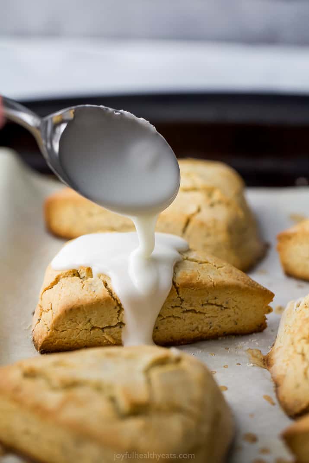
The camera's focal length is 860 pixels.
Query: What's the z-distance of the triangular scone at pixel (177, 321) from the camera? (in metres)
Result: 0.310 m.
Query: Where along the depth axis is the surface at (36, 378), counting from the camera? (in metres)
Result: 0.252 m.
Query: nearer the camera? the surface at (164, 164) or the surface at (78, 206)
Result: The surface at (164, 164).
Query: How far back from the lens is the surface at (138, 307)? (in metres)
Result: 0.299 m.
